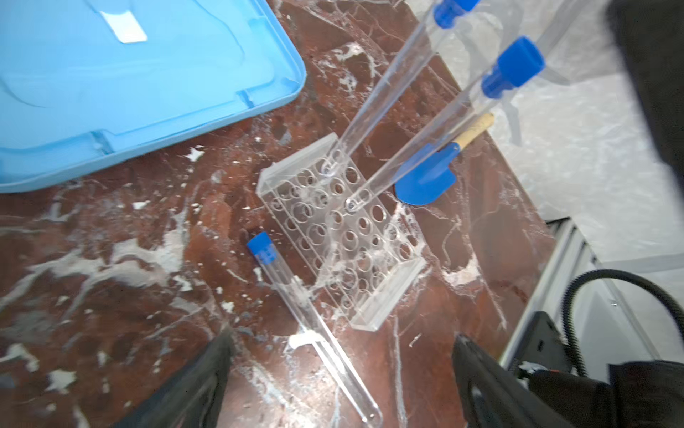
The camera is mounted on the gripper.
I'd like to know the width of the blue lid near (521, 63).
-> 1.4 cm.
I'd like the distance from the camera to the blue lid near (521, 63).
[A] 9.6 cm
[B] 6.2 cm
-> A
